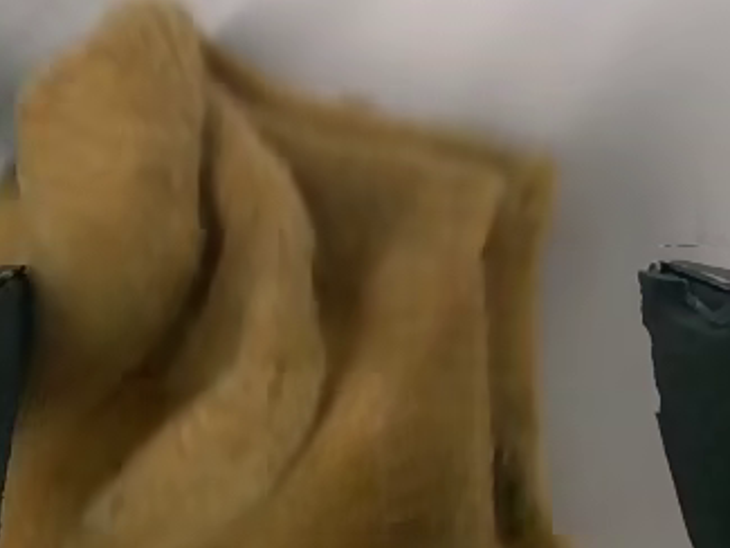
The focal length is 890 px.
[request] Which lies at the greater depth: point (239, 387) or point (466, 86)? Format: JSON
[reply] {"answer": "point (466, 86)"}
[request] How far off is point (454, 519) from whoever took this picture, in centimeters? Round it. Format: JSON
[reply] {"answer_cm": 10}
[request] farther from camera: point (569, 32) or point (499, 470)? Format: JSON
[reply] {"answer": "point (569, 32)"}
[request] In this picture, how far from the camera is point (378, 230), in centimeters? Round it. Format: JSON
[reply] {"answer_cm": 12}
